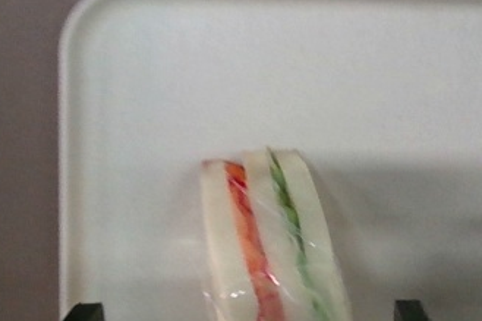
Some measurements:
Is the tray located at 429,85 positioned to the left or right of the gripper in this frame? Right.
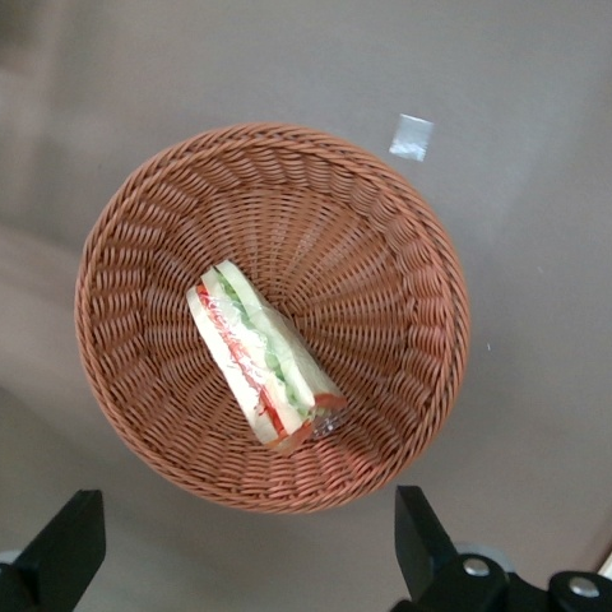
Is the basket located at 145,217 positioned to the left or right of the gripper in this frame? Left.
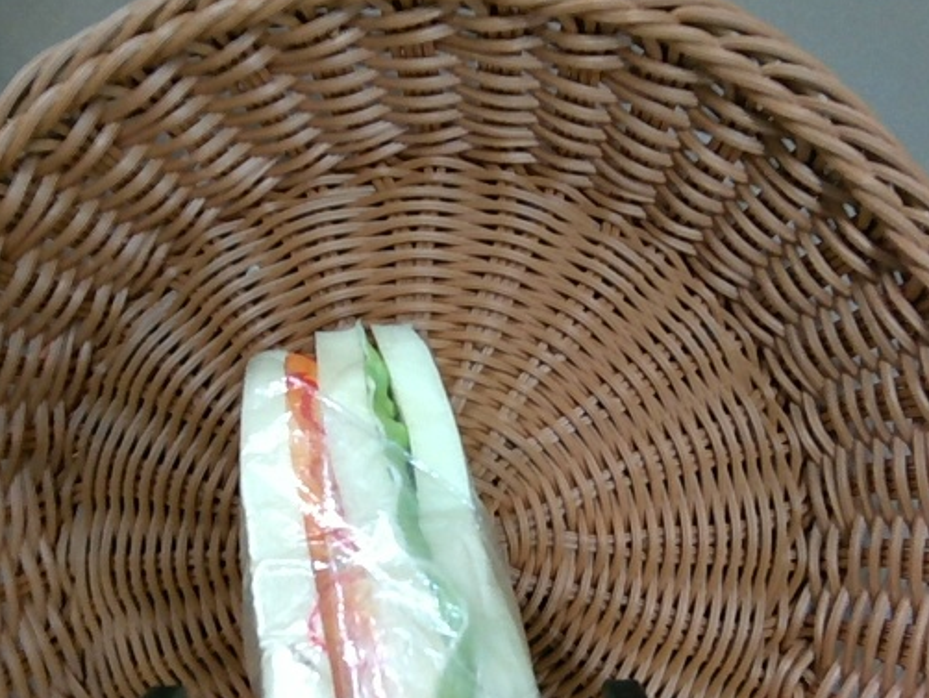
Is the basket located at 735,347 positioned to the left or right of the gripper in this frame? Right.
